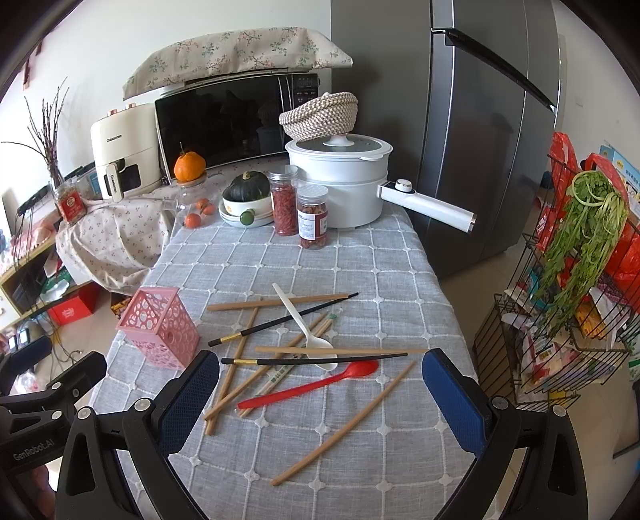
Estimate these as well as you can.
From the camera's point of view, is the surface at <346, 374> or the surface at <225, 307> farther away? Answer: The surface at <225, 307>
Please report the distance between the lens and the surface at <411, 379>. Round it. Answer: Approximately 29 centimeters
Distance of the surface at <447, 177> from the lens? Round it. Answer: Approximately 52 centimeters
